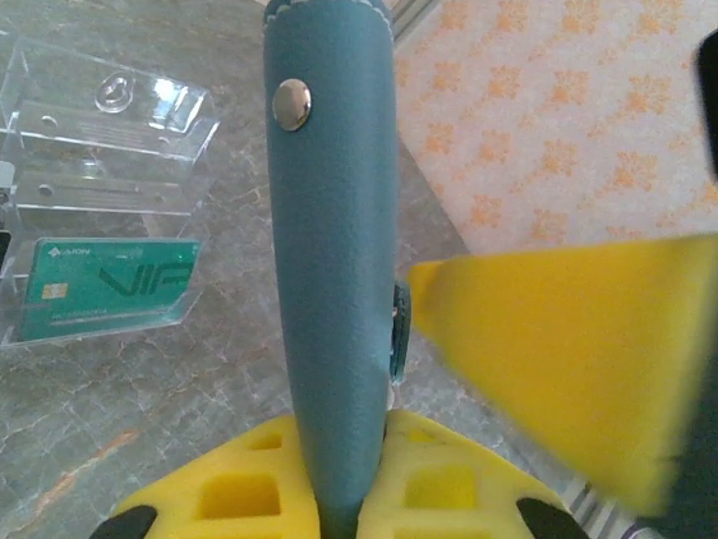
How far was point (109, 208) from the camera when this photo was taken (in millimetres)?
255

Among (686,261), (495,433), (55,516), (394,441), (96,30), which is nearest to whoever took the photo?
(686,261)

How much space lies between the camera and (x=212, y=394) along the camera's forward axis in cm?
29.7

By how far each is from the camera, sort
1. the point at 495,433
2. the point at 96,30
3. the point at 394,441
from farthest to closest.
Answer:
the point at 495,433, the point at 96,30, the point at 394,441

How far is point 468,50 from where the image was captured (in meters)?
0.754

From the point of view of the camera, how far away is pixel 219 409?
0.968 feet

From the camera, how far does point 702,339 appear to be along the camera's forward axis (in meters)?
0.057

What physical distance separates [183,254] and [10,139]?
9.9 centimetres

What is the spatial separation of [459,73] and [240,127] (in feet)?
1.404

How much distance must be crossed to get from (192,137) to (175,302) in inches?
3.83

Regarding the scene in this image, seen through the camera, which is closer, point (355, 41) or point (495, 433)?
point (355, 41)

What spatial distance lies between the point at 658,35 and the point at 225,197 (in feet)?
1.845

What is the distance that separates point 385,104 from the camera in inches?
2.59

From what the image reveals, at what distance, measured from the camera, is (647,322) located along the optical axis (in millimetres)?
59

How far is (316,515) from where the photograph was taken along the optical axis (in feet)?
0.208

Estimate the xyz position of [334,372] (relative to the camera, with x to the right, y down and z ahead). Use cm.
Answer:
(-0.3, 1.3, 6.4)

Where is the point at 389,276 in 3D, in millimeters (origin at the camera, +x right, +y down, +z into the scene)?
(4, 1, 67)

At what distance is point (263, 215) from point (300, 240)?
37.0 centimetres

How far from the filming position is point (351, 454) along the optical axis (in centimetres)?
6.5

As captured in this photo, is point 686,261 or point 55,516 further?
point 55,516

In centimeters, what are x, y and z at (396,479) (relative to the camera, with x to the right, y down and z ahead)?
(0.5, 2.8, 6.8)

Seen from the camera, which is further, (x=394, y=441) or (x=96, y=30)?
(x=96, y=30)

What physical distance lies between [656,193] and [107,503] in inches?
25.38
